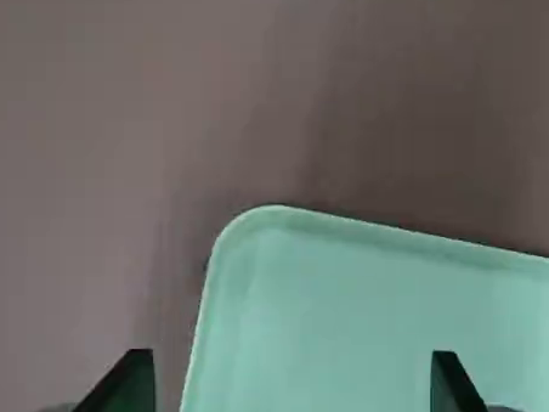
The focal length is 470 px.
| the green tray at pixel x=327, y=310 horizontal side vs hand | Right |
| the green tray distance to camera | 251mm |
